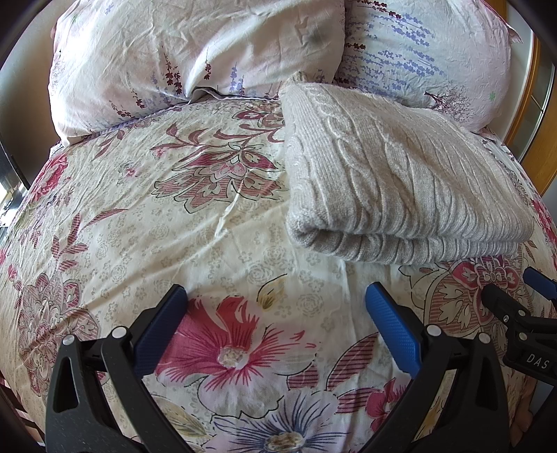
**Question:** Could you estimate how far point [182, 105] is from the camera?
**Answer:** 251 mm

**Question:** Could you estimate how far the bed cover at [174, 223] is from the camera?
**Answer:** 135 mm

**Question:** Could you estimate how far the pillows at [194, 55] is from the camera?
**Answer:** 190 mm

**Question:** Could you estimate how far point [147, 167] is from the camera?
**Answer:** 179 mm

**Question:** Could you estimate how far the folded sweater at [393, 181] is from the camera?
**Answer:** 90 mm

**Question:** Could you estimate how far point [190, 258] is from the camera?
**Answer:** 120 mm

